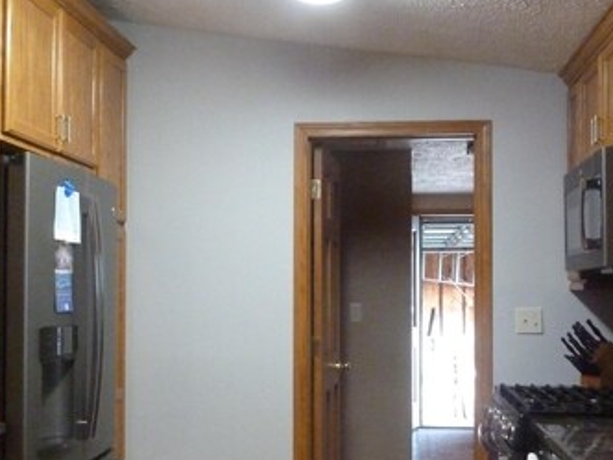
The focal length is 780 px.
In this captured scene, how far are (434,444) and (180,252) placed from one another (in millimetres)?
3703

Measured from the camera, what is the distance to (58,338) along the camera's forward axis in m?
2.43

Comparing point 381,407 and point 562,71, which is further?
point 381,407

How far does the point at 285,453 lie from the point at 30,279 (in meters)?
1.45

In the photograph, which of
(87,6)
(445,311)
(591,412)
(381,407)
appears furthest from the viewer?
(445,311)

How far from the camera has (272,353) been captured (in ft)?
10.9

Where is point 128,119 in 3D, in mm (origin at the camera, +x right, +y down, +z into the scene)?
(-777, -478, 3478)

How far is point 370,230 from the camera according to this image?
15.6 ft

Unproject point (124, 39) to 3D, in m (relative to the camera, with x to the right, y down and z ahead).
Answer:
(-0.77, -0.80, 3.40)

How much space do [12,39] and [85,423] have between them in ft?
4.09

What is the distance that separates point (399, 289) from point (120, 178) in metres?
2.00

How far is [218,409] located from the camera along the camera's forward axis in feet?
10.9

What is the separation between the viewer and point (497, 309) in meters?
3.30

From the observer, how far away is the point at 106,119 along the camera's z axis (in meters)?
3.23

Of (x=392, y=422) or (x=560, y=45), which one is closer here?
(x=560, y=45)

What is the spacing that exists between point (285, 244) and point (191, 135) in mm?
632

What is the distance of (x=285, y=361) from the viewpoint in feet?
10.9

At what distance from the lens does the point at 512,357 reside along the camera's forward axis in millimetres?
3271

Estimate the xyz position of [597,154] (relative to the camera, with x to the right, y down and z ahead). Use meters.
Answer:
(0.96, -0.25, 2.57)

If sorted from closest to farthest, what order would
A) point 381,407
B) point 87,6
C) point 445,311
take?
point 87,6, point 381,407, point 445,311

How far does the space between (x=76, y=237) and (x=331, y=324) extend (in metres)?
1.49

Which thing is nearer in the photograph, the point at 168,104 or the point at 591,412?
the point at 591,412

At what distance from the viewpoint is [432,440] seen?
6.43m
